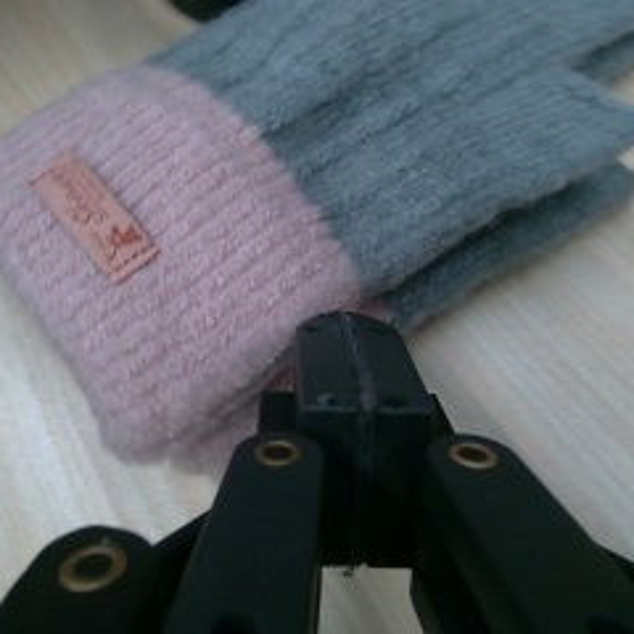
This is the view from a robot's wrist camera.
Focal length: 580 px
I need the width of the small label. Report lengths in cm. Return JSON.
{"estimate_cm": 1.1}

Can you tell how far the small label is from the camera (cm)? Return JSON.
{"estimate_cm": 11.1}

